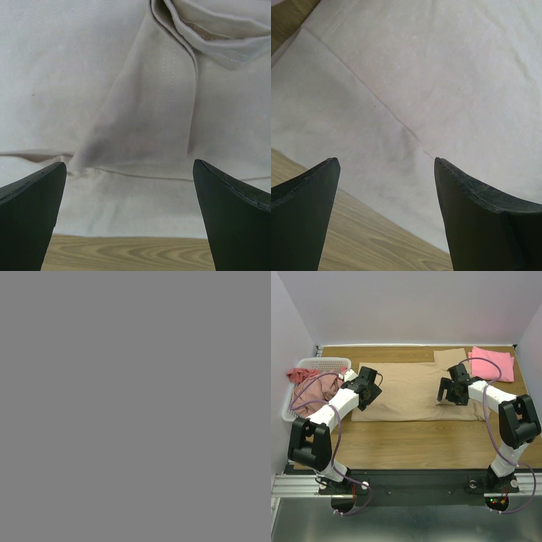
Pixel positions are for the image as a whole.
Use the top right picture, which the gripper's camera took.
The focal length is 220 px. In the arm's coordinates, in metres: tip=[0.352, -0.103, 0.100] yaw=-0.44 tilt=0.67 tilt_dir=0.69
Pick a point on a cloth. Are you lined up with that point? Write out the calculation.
Cloth: pixel (438, 85)
Spot straight below the gripper: (363, 131)
Error right in the picture ≈ 0.082 m
Error up in the picture ≈ 0.044 m
Picture right, in the arm's axes = (cos(yaw), sin(yaw)) = (cos(-0.44), sin(-0.44)) = (0.905, -0.426)
Picture up, in the arm's axes = (-sin(yaw), cos(yaw)) = (0.426, 0.905)
Move = error right × picture right + error up × picture up = 0.082 × (0.905, -0.426) + 0.044 × (0.426, 0.905) = (0.093, 0.005) m
Target = tip + move = (0.352, -0.103) + (0.093, 0.005) = (0.445, -0.098) m
Distance to move = √(0.093² + 0.005²) = 0.093 m
Lined up (within 0.02 m)? 0.093 ≥ 0.02, so no
